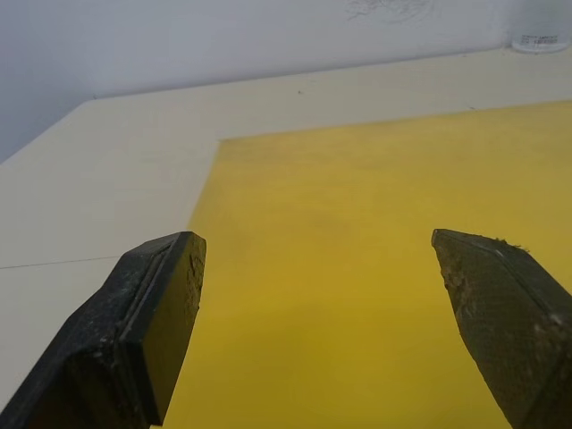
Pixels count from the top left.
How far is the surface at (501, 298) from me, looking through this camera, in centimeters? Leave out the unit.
6.9
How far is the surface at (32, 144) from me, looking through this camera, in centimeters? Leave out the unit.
42.1
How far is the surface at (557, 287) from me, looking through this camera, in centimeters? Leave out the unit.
6.3
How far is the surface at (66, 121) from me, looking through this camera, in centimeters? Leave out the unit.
47.2
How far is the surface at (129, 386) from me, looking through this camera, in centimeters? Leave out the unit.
5.9
